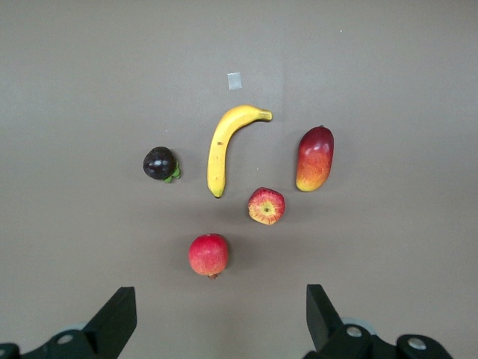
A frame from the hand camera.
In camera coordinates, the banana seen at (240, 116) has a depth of 0.52 m.
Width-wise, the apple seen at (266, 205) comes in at 0.06 m.
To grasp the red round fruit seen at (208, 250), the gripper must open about 0.07 m.
